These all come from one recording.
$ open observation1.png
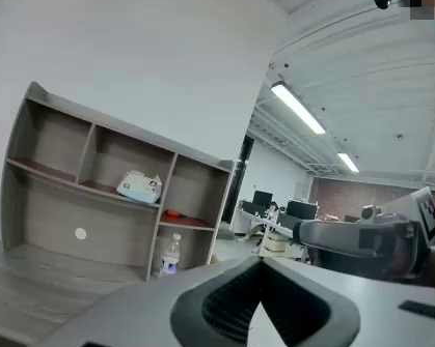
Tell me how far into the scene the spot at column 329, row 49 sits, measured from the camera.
It's roughly 3.8 feet from the lens.
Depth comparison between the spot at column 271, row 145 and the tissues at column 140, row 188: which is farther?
The spot at column 271, row 145 sits farther back.
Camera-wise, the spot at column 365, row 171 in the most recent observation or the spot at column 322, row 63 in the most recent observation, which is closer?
The spot at column 322, row 63 in the most recent observation is in front.
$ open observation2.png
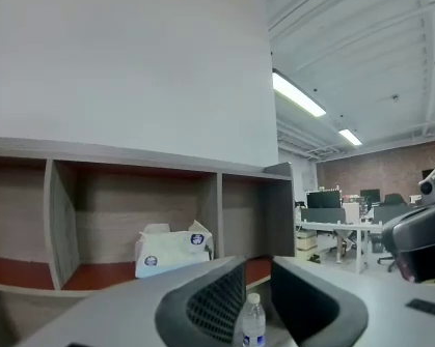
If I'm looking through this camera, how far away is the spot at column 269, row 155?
It's about 2.0 feet away.
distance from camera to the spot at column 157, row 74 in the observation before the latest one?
Estimated at 2.2 feet.
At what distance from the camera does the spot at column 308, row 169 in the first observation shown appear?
The depth is 14.5 feet.
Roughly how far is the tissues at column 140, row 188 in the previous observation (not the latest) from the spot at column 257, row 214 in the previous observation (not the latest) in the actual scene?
My estimate is 10.2 feet.
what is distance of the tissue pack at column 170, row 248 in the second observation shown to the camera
The depth is 0.9 feet.
